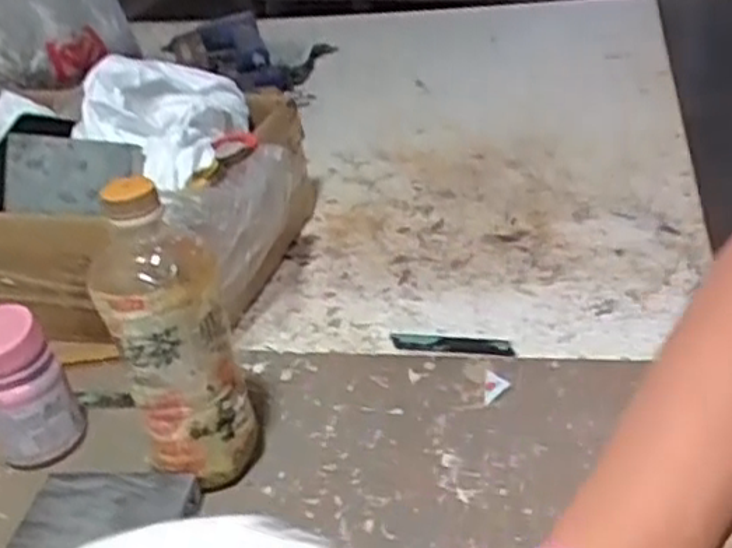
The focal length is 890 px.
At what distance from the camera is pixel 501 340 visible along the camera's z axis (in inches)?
27.75

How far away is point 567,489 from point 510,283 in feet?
0.864

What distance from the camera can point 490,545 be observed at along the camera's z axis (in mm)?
518

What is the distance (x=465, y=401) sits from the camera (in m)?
0.627

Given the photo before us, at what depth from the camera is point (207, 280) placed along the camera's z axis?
53.5 centimetres

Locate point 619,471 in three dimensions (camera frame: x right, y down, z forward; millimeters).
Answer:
(92, 72, 318)

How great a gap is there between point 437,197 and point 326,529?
453 millimetres

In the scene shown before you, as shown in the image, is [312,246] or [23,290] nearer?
[23,290]

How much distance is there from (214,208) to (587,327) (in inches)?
12.03

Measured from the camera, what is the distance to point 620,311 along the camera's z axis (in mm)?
716

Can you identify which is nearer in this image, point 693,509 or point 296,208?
point 693,509

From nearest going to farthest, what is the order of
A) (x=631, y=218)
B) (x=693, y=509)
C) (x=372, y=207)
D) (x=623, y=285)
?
1. (x=693, y=509)
2. (x=623, y=285)
3. (x=631, y=218)
4. (x=372, y=207)

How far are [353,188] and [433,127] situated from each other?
17.2cm

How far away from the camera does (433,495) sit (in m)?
0.558

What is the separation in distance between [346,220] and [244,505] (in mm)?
391

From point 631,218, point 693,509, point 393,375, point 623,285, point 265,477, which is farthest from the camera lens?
point 631,218

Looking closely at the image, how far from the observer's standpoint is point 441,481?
0.567m

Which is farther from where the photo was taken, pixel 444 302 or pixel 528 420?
pixel 444 302

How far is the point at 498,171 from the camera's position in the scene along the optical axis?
0.936 metres

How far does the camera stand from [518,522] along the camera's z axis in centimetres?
52.8

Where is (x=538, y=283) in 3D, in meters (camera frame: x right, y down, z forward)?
(0.149, 0.008, 0.763)

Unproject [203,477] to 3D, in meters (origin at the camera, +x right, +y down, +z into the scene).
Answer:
(-0.103, 0.130, 0.574)

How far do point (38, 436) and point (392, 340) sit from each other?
271 millimetres
